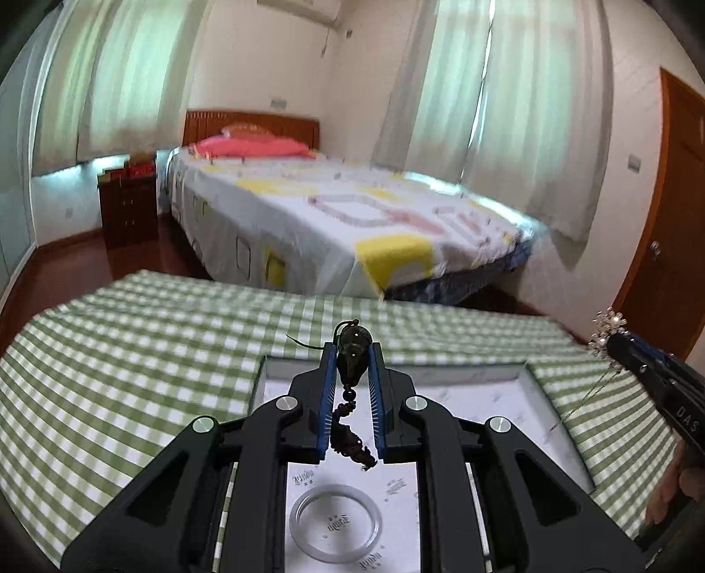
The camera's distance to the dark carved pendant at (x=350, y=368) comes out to 0.12 metres.
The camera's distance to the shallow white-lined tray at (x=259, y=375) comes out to 0.24 metres.
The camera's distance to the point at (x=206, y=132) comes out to 1.74 metres.
